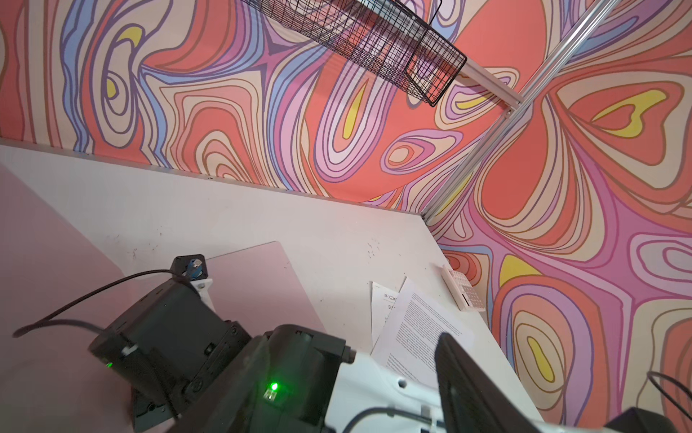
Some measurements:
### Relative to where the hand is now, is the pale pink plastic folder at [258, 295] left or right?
left

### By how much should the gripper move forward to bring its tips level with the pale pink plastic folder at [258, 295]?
~0.272 m

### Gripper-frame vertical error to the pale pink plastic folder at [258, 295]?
0.236 m down

